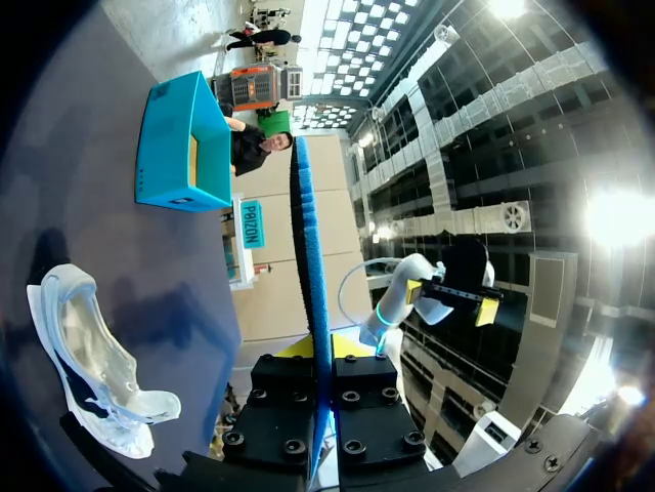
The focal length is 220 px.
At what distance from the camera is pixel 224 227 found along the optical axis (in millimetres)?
1727

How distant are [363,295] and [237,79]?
3.738 meters

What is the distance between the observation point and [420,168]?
187.07 inches

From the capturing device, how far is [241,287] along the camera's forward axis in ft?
5.729

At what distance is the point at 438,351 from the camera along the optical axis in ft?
15.424

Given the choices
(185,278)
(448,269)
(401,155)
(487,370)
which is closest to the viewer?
(448,269)

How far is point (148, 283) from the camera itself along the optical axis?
346 millimetres

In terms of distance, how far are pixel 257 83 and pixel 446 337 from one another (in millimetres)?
6666

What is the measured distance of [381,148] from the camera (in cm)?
595.5

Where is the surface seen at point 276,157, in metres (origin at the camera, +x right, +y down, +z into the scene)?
(-0.608, -1.170, 2.475)

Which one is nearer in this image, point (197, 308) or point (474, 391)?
point (197, 308)

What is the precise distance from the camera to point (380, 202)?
6.573 m

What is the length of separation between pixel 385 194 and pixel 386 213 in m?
0.601

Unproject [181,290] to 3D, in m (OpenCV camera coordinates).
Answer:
(-0.400, 0.109, 0.499)

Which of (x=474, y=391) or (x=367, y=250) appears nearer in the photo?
(x=474, y=391)

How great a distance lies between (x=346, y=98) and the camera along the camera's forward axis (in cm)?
572.6

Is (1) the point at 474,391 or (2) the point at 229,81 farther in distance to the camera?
(1) the point at 474,391

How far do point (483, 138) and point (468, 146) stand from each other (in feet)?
1.443

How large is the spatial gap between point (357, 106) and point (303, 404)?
25.648 ft

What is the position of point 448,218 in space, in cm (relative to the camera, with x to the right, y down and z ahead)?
(266.1, -70.1, 410.5)

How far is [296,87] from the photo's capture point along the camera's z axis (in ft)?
9.092

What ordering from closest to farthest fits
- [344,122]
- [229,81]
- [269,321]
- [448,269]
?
[448,269], [269,321], [229,81], [344,122]

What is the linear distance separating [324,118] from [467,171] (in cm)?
510.0
